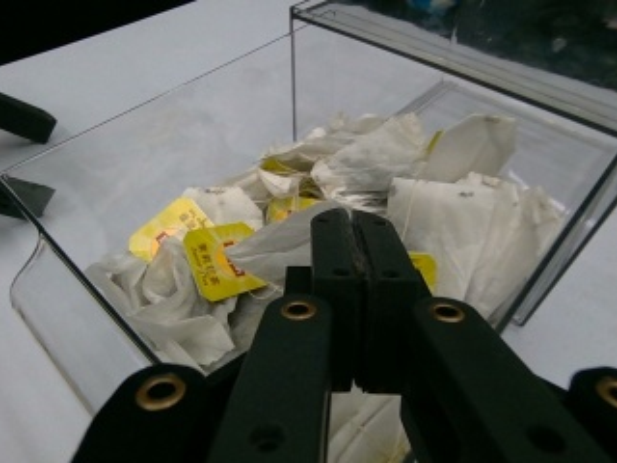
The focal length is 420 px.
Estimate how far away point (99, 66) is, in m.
0.39
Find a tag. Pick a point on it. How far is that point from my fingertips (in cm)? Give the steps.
Where the fingertips would meet: at (346, 255), depth ≈ 11.2 cm
Tag: at (222, 280), depth ≈ 15.4 cm
Ahead = object depth - fingertip depth = 15.4 - 11.2 = 4.2 cm
Right of the fingertips ≈ -4.2 cm
Down from the fingertips ≈ 1.2 cm
Total distance = √(ahead² + right² + down²) = √(4.2² + (-4.2)² + 1.2²) = 6.1 cm
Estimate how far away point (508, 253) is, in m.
0.15
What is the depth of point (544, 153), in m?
0.30
